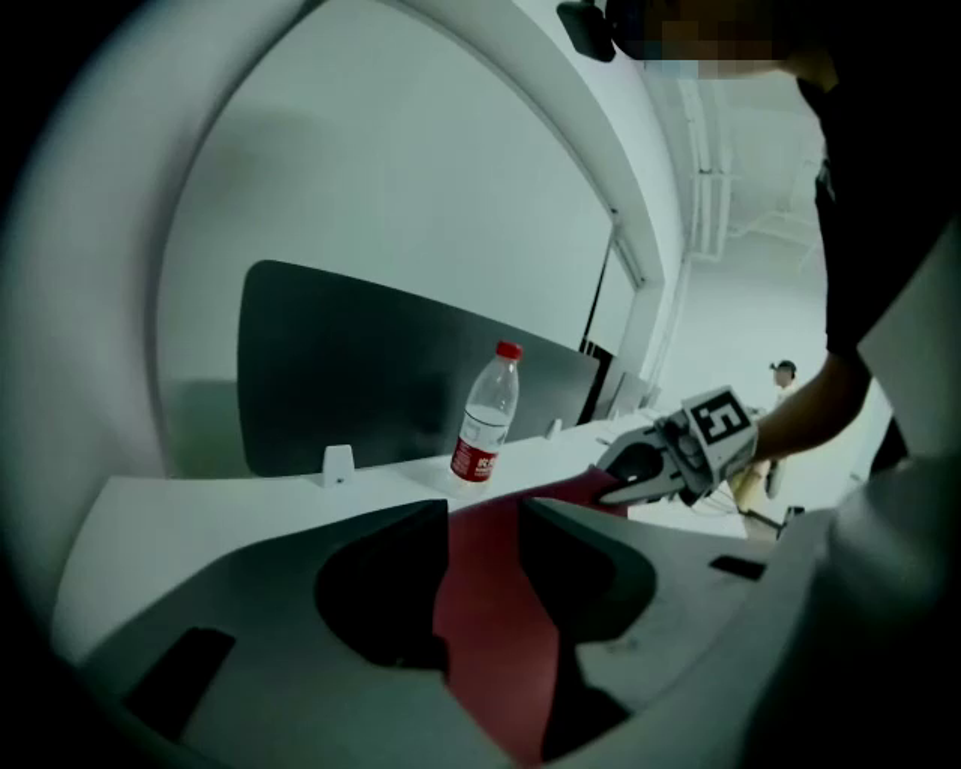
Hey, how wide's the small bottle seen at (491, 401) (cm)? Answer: About 5.9 cm.
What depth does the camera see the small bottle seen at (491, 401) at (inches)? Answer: About 10.5 in.
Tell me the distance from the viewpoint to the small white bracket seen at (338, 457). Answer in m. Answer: About 0.246 m.
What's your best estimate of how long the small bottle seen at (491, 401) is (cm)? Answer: About 18.3 cm.
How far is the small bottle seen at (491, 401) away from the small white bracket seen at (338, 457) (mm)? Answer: About 204 mm.
